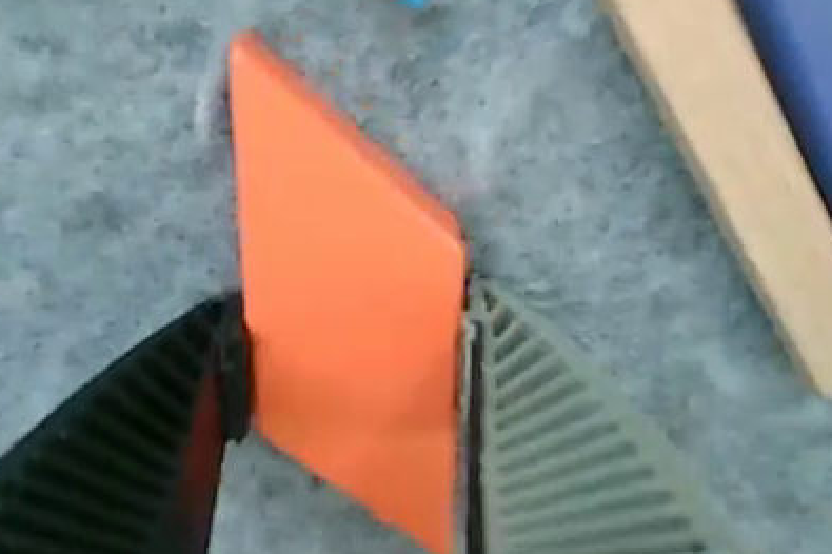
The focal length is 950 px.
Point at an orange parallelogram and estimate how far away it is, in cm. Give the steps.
Location: (352, 255)
Edges: (246, 302), (462, 288)
Span in pixels = √((462 − 246)² + (302 − 288)²) = 216 px
Physical span ≈ 2.8 cm
Distance from the camera = focal length × physical span ÷ span in pixels = 950 × 2.8 ÷ 216 = 12.3 cm
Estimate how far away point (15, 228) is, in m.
0.129
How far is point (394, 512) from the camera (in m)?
0.133
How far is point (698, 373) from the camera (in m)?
0.138
